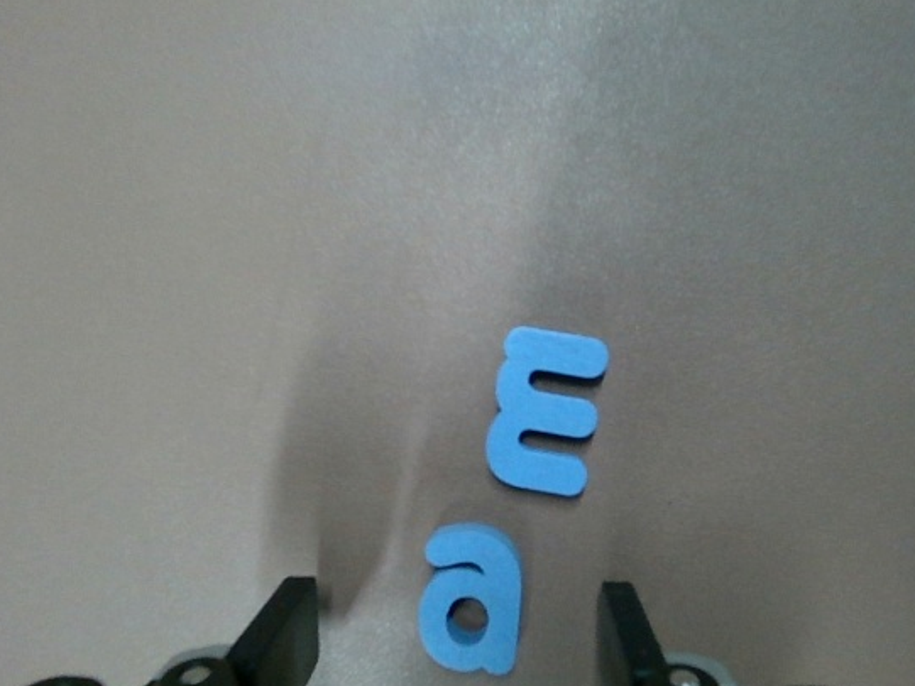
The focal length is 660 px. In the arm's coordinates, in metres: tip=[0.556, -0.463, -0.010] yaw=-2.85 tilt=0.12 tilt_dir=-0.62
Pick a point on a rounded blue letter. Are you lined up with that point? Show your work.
Rounded blue letter: pixel (469, 597)
Going straight down, the gripper lands at: (458, 626)
Offset right in the picture: about 0.004 m
Offset up in the picture: about 0.009 m
Picture right, in the arm's axes = (cos(yaw), sin(yaw)) = (cos(-2.85), sin(-2.85)) = (-0.958, -0.287)
Picture up, in the arm's axes = (-sin(yaw), cos(yaw)) = (0.287, -0.958)
Move = offset right * picture right + offset up * picture up = 0.004 * (-0.958, -0.287) + 0.009 * (0.287, -0.958) = (-0.001, -0.010) m
New position = tip + move = (0.556, -0.463) + (-0.001, -0.010) = (0.555, -0.473) m
Length of the move = sqrt((-0.001)^2 + (-0.010)^2) = 0.010 m
Lined up (within 0.02 m)? 0.010 < 0.02, so yes
